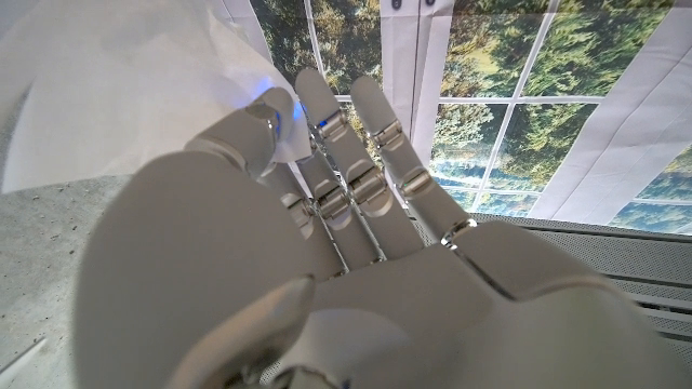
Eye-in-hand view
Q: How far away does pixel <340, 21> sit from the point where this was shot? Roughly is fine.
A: 38 cm.
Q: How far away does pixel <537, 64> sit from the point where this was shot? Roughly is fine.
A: 35 cm.
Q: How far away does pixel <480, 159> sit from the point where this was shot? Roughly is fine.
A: 49 cm.
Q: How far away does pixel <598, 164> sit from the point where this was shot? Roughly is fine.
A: 44 cm.
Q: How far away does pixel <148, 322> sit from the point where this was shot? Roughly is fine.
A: 4 cm.
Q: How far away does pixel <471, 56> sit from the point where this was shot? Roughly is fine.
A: 37 cm.
